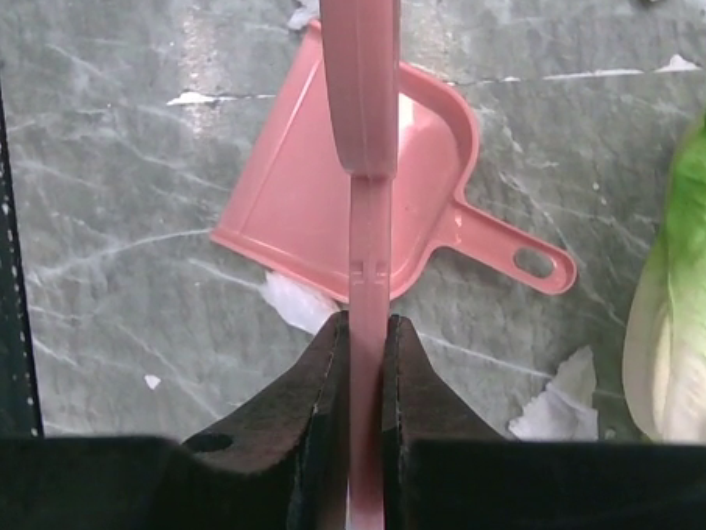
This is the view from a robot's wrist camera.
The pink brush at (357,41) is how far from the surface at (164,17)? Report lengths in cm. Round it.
33
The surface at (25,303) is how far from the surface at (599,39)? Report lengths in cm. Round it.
39
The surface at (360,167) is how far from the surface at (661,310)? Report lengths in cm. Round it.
19
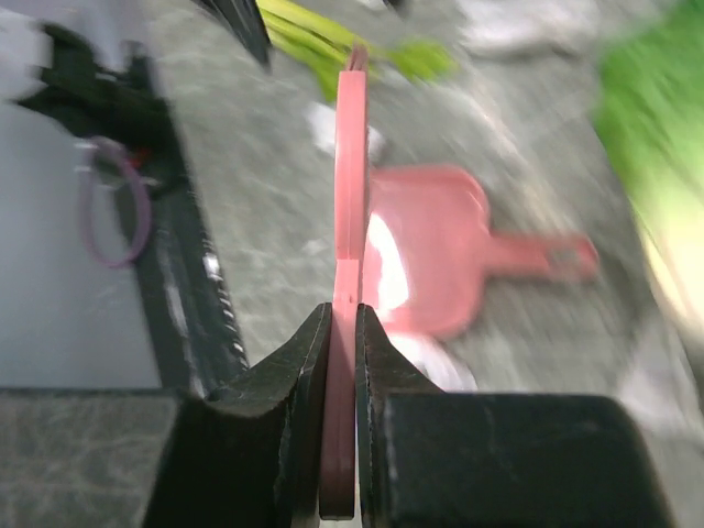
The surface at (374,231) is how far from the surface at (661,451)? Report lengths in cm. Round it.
28
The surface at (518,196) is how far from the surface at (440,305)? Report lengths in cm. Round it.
11
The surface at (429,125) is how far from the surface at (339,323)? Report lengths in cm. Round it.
31
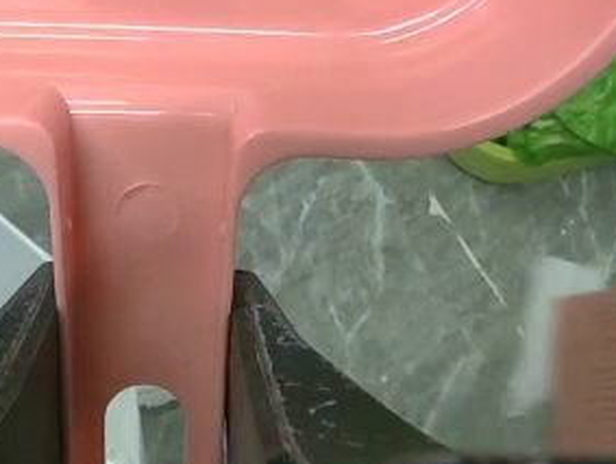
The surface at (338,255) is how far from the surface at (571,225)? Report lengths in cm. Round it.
17
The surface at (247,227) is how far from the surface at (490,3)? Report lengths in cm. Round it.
50
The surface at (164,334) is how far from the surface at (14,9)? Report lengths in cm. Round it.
6
